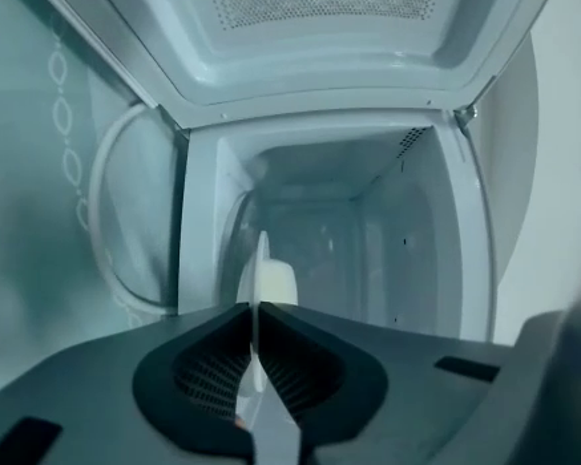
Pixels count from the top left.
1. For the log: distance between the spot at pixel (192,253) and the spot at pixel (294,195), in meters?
0.255 meters
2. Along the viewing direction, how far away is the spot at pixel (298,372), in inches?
3.2 inches
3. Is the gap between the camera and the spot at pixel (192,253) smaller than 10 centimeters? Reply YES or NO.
NO
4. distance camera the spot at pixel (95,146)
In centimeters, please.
7.2 centimeters
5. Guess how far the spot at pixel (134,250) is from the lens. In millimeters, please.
110 millimeters
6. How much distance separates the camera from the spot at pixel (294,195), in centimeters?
36.7 centimeters
